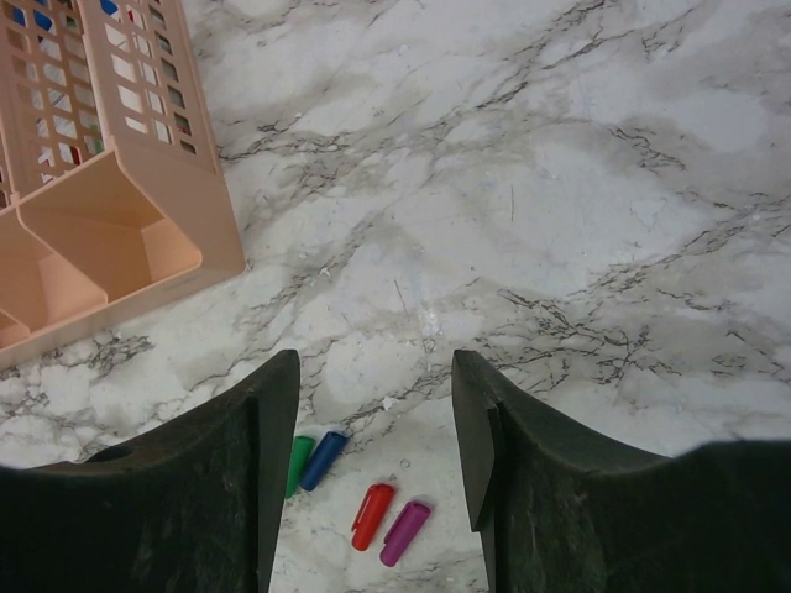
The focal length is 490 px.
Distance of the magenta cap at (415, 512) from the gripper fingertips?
approx. 16.4 cm
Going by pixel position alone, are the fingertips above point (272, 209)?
no
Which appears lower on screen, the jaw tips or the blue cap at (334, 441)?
the blue cap at (334, 441)
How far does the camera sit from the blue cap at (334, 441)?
approx. 29.6 cm
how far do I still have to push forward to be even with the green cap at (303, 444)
approx. 4.3 cm
